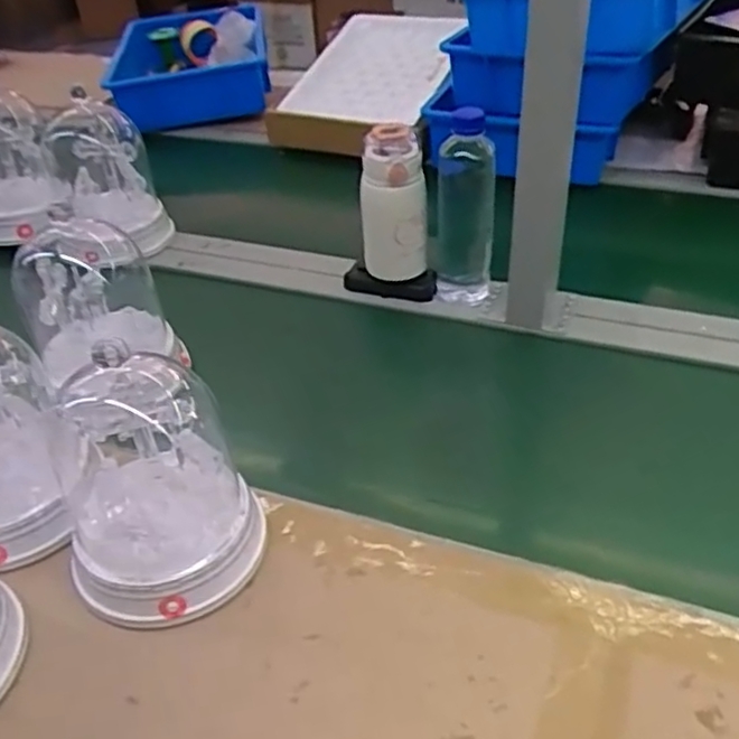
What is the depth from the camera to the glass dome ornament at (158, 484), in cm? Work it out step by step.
Edge pixels: (158, 354), (158, 628)
Physical size across the view: about 20.0 cm
Apparent size = 628 - 354 = 274 px
Focal length: about 780 px
Depth = focal length * physical size / apparent size = 780 * 20.0 / 274 = 56.9 cm
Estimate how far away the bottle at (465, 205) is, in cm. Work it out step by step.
Edge pixels: (468, 107), (466, 304)
Physical size across the view: about 21.8 cm
Apparent size = sqrt((468 - 466)^2 + (304 - 107)^2) = 197 px
Depth = focal length * physical size / apparent size = 780 * 21.8 / 197 = 86.3 cm
